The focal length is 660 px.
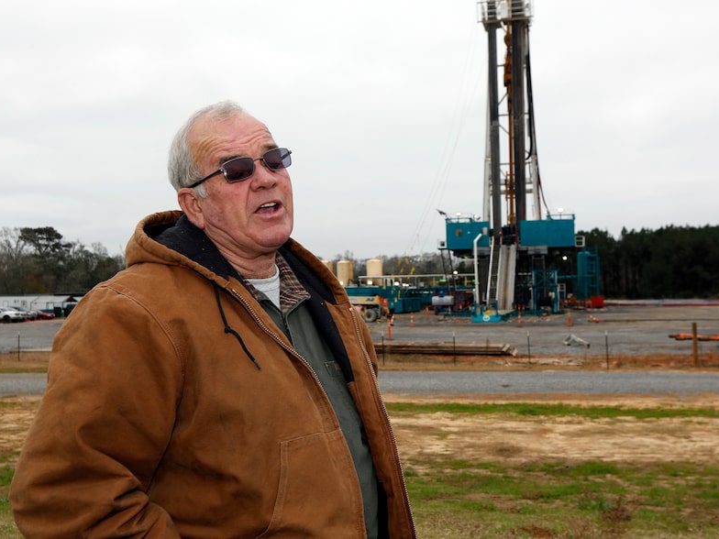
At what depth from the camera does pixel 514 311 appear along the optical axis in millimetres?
47718

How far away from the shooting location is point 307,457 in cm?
202

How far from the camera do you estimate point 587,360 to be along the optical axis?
22371 mm

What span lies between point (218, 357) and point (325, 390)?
0.50 m

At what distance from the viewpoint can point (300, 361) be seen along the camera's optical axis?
2106 mm

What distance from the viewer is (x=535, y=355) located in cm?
2454

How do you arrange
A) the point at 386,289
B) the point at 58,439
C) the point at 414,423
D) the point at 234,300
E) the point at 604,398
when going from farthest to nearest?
1. the point at 386,289
2. the point at 604,398
3. the point at 414,423
4. the point at 234,300
5. the point at 58,439

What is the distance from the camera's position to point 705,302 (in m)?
65.5

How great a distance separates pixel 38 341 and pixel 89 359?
36037mm

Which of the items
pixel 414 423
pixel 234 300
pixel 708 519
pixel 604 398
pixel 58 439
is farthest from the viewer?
pixel 604 398

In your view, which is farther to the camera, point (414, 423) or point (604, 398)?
point (604, 398)

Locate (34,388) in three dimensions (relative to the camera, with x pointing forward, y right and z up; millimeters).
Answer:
(18731, -9182, -3355)

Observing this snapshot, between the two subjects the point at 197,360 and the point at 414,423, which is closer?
the point at 197,360

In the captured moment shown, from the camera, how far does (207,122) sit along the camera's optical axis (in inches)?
92.2

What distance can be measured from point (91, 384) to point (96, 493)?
28cm

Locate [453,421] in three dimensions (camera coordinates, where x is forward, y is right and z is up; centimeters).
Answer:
(1310, 185, -299)

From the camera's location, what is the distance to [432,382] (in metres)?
18.9

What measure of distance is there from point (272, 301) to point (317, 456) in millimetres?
626

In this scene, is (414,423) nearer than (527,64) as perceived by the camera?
Yes

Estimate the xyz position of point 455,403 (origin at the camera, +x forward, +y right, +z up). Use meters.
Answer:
(15.08, 2.17, -3.05)

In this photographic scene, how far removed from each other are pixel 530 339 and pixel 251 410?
29201mm

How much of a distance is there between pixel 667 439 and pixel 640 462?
172cm

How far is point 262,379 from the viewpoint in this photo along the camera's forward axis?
6.50 feet
